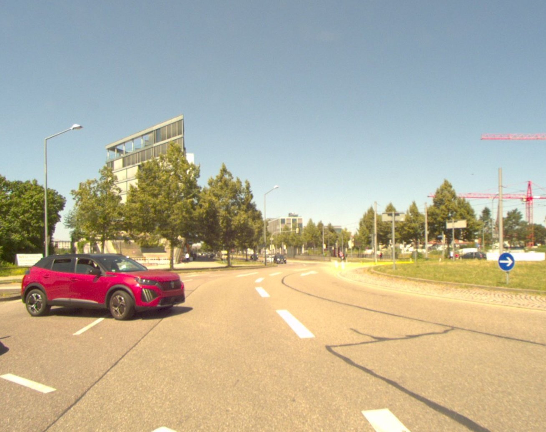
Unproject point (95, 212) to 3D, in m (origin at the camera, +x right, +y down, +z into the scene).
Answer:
(-13.66, -0.16, 29.38)

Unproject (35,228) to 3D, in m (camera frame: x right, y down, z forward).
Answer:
(-44.66, 2.56, 71.77)

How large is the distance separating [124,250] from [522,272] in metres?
59.0

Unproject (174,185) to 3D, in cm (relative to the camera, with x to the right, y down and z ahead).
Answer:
(-942, -281, 3663)

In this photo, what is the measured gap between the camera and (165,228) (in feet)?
121

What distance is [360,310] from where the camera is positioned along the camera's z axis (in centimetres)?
949

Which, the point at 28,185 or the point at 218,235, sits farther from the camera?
the point at 28,185

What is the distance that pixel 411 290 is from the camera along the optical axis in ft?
42.2

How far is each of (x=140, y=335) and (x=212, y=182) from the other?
130ft

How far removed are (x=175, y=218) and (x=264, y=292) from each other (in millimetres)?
22818

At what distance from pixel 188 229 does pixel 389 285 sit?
87.1 feet

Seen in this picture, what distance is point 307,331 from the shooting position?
7240 millimetres

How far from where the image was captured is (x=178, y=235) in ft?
119

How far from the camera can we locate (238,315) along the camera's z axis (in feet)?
30.5

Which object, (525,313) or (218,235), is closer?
(525,313)

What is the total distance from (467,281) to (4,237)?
204ft

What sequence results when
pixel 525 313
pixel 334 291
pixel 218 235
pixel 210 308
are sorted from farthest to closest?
pixel 218 235 > pixel 334 291 > pixel 210 308 > pixel 525 313

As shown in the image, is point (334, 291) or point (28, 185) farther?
point (28, 185)

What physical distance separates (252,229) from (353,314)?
35055 mm

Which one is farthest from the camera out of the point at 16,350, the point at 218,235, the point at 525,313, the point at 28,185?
the point at 28,185

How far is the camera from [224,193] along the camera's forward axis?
45210 millimetres

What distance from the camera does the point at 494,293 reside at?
11121 millimetres

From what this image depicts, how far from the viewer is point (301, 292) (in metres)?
13.8
